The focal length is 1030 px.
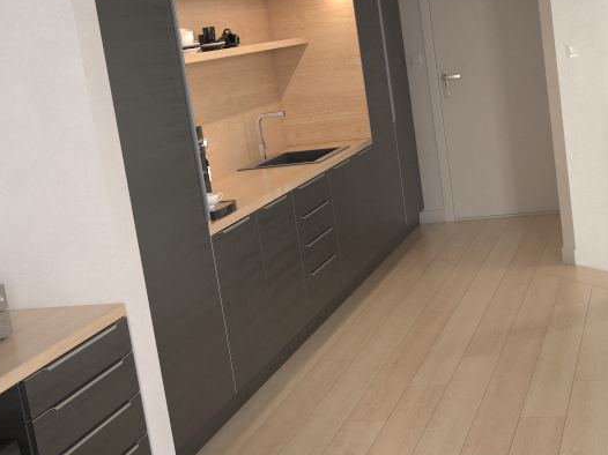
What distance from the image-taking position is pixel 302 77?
6.75m

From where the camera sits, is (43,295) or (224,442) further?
(224,442)

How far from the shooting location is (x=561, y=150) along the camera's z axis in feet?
19.6

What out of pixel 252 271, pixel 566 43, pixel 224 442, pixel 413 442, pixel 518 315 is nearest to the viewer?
pixel 413 442

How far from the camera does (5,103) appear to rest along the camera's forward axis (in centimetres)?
360

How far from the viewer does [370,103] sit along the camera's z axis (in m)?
6.73

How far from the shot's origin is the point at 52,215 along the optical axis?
11.9 feet

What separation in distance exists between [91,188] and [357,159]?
3.01 metres

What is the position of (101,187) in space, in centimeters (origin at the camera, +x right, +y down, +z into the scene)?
(-69, -14, 355)

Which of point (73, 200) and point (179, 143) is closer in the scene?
point (73, 200)

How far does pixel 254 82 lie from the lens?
6445mm

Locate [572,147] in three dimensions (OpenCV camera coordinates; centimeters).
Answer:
(159, -47, 596)

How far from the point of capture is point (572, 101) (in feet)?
19.4

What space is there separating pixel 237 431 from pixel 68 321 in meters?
1.11

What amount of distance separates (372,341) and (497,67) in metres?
3.10

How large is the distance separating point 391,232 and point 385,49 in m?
1.30

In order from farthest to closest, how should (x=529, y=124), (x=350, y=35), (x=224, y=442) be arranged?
(x=529, y=124) → (x=350, y=35) → (x=224, y=442)

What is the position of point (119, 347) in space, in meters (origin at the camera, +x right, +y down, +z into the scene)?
(-0.63, 0.41, 3.57)

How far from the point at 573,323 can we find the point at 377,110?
241 centimetres

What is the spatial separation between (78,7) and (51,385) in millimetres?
1248

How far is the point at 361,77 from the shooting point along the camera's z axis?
6.62 meters

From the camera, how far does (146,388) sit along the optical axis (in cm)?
371

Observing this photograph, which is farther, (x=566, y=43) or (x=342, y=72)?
(x=342, y=72)
